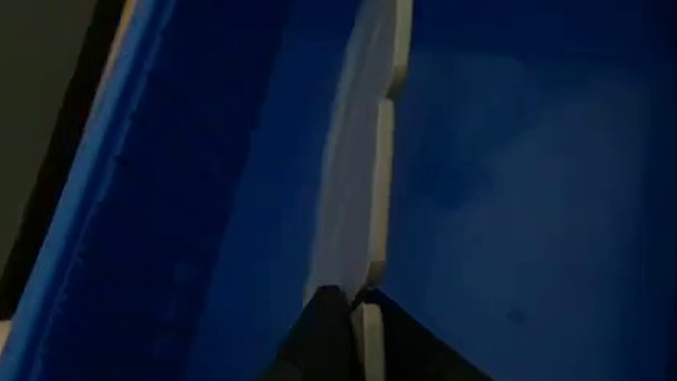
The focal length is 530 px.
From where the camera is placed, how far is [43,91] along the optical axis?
0.524 m

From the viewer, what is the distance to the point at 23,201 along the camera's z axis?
1.591 ft

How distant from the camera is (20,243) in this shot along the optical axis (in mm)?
482

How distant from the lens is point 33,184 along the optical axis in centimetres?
49.0

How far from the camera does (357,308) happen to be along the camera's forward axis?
0.305ft

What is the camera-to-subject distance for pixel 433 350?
75mm

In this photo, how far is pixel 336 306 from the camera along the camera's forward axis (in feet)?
0.302

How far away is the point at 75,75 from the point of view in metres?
0.530
